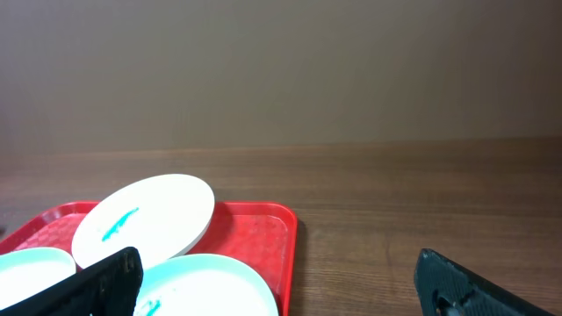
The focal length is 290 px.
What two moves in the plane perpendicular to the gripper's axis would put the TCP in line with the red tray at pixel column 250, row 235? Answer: Left by 0.038 meters, down by 0.178 meters.
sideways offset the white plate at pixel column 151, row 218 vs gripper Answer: Left by 0.187 meters.
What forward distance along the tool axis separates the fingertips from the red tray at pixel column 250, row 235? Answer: Approximately 0.226 meters.
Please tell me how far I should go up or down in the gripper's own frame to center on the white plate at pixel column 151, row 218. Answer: Down by 0.182 meters.
